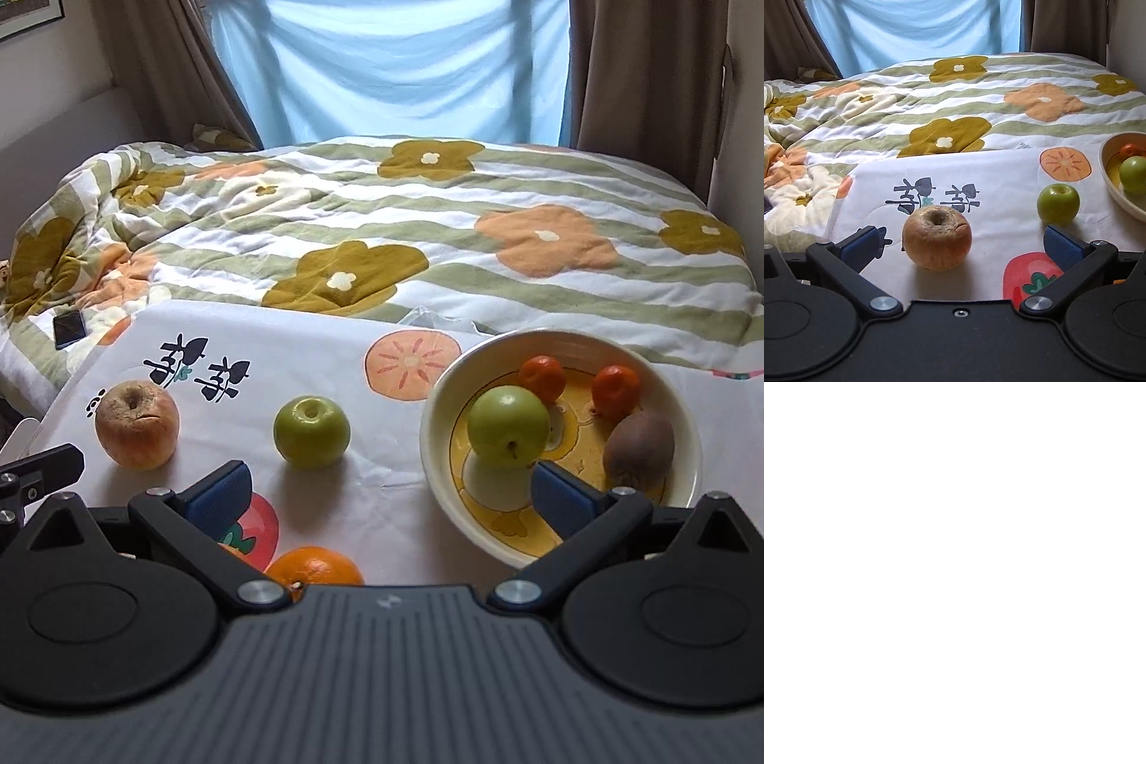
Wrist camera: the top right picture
(1) Teleop here, how wide is the wrinkled red apple located at (x=936, y=239) so I can set the jaws?
1. 37 millimeters 2. 71 millimeters
Solution: 2
(2) At what distance from the camera does the flowered quilt located at (x=965, y=108) appear?
1. 890 millimeters 2. 3400 millimeters 3. 1740 millimeters 4. 456 millimeters
Solution: 1
(3) How far apart are the wrinkled red apple located at (x=936, y=239) and the printed cloth located at (x=1001, y=178) in real space, point to point?
1. 95 millimeters 2. 29 millimeters 3. 170 millimeters 4. 53 millimeters
Solution: 3
